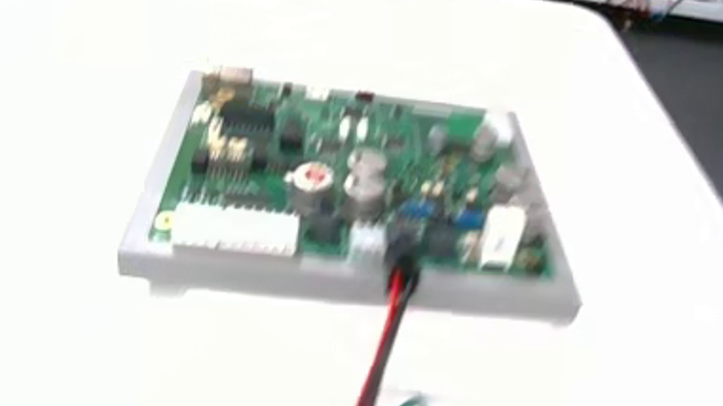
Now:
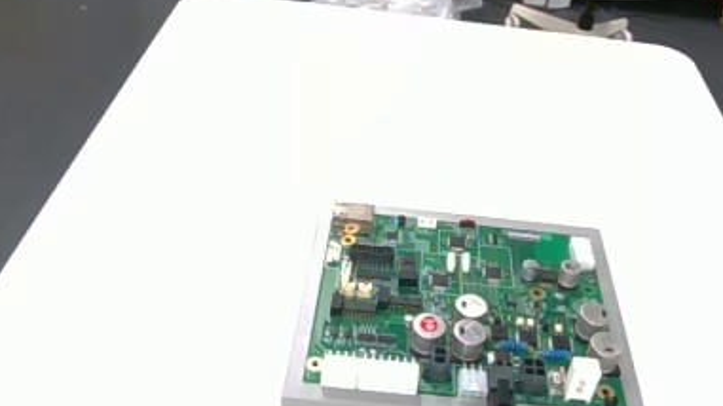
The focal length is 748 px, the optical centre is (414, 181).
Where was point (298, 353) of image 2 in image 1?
[146, 209]
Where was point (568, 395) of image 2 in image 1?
[483, 258]
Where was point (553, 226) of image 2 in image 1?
[464, 108]
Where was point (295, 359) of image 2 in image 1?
[140, 214]
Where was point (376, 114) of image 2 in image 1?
[271, 47]
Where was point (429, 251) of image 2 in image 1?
[319, 119]
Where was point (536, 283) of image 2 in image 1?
[445, 153]
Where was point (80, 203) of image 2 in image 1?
out of view
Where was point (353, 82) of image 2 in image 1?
[247, 17]
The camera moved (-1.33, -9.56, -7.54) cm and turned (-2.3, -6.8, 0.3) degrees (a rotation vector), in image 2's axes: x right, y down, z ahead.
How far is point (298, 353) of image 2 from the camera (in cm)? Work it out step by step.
Same point in image 1: (146, 209)
Lens distortion: small
Corrected for the turn = (146, 209) rotated by (2.3, 6.8, -0.3) degrees = (243, 180)
Disparity in y = 180 − 353 = -173 px
Pixels from centre = 180 − 181 = -1 px
Depth = (focal length × move down − pixels from centre × move ahead) / disparity = (748 × (-9.56) − (-1) × (-7.54)) / (-173) = (-7150.88 − 7.54) / (-173) = -7158.42 / (-173) = 41.4 cm
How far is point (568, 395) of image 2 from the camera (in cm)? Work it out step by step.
Same point in image 1: (483, 258)
Lens distortion: small
Corrected for the turn = (483, 258) rotated by (2.3, 6.8, -0.3) degrees = (574, 228)
Disparity in y = 228 − 395 = -167 px
Pixels from centre = 228 − 181 = 47 px
Depth = (focal length × move down − pixels from centre × move ahead) / disparity = (748 × (-9.56) − 47 × (-7.54)) / (-167) = (-7150.88 − (-354.38)) / (-167) = -6796.5 / (-167) = 40.7 cm
